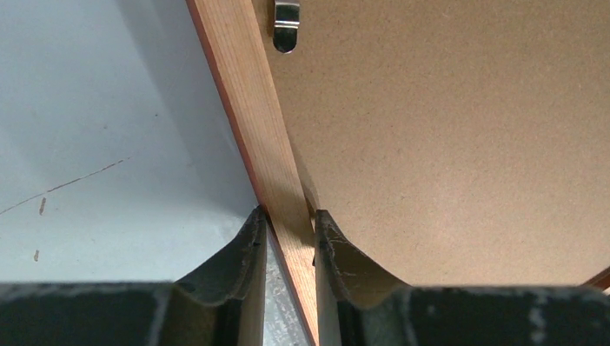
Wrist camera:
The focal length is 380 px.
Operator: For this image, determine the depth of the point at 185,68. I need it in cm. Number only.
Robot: 11.7
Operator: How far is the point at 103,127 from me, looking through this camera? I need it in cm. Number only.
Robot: 11.5
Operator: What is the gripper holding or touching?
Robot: a long wooden strip
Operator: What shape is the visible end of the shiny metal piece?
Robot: rounded
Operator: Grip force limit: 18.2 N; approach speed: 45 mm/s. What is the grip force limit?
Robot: 18.2 N
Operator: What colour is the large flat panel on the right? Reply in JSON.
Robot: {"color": "brown"}
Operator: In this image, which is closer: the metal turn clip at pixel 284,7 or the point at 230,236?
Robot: metal turn clip at pixel 284,7
